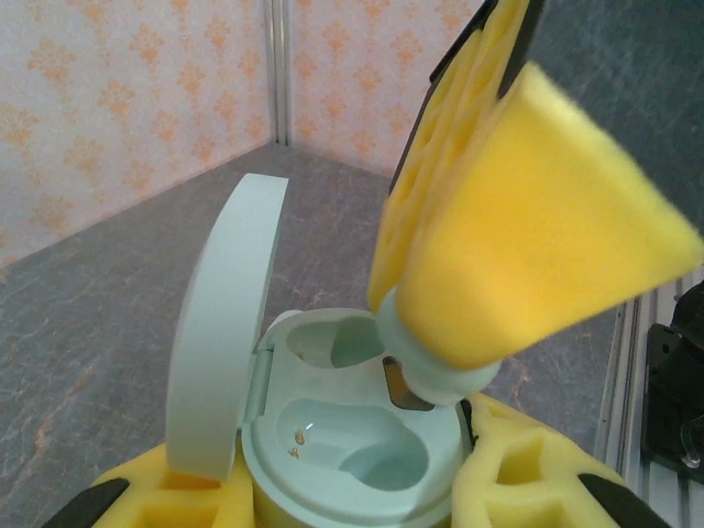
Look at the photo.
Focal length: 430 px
| depth of the surface at (x=452, y=416) | 8 centimetres |
| depth of the earbud near (x=424, y=373) | 6 centimetres |
| depth of the open charging case near (x=331, y=446) | 7 centimetres |
